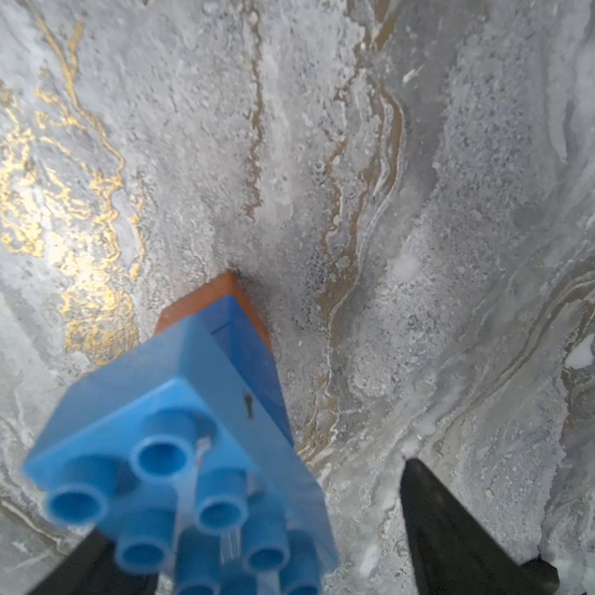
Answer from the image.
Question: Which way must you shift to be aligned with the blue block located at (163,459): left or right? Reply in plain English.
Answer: For alignment with the blue block located at (163,459), the direction of travel is left.

